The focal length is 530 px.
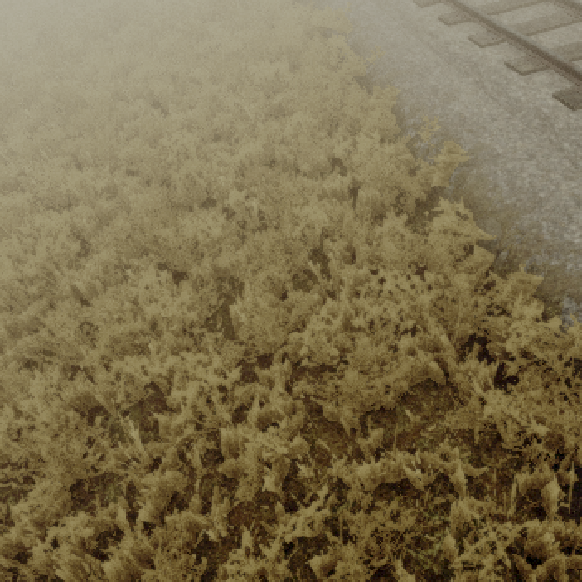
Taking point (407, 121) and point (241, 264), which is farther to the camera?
point (407, 121)

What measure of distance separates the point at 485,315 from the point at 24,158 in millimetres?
7519

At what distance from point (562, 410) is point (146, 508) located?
3315 millimetres

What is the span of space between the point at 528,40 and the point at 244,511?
23.8ft

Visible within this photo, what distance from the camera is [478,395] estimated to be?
14.6 feet

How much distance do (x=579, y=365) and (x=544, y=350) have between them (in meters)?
0.42

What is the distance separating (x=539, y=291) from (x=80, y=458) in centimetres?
430

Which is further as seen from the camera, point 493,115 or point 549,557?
point 493,115

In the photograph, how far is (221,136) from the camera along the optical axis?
8.74 metres

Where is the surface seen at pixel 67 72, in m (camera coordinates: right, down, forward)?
(-4.76, -4.75, 11.46)

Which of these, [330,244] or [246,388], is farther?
[330,244]

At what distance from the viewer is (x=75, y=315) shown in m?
6.40

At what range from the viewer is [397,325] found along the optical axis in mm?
5433

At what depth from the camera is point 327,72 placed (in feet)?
28.8

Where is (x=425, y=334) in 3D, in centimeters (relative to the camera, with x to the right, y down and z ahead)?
(125, 37, 488)

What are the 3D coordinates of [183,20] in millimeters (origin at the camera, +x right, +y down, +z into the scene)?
(-2712, -6834, 12893)

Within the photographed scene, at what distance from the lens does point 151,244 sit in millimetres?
6415

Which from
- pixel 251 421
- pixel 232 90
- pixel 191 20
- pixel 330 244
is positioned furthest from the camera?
pixel 191 20

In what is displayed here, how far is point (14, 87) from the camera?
1165cm

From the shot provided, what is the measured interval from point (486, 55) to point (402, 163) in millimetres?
2668

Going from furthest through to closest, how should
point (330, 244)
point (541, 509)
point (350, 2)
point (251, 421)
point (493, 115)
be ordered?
1. point (350, 2)
2. point (493, 115)
3. point (330, 244)
4. point (251, 421)
5. point (541, 509)

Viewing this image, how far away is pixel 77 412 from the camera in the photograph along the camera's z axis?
221 inches

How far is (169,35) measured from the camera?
37.1 feet
